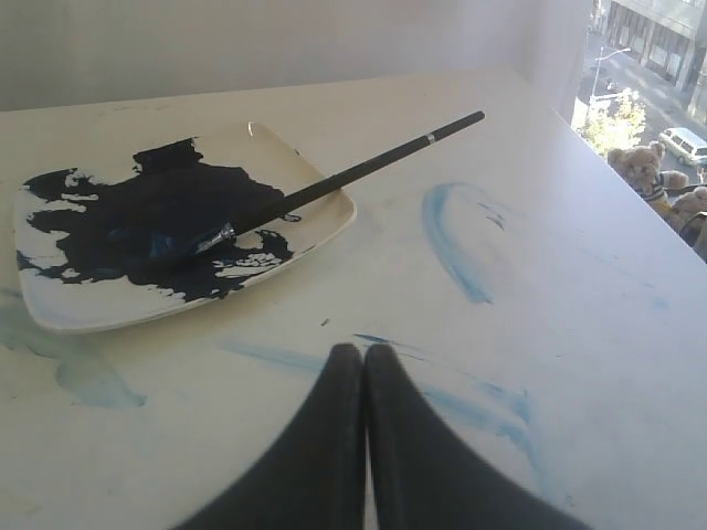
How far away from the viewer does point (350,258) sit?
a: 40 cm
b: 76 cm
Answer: a
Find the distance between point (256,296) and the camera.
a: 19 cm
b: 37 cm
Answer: b
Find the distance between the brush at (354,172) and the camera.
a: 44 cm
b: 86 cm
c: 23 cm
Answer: a
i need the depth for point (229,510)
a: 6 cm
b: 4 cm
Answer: a
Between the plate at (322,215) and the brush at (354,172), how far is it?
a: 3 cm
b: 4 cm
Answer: b
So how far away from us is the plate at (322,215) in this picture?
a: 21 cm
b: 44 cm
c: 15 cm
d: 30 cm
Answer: b
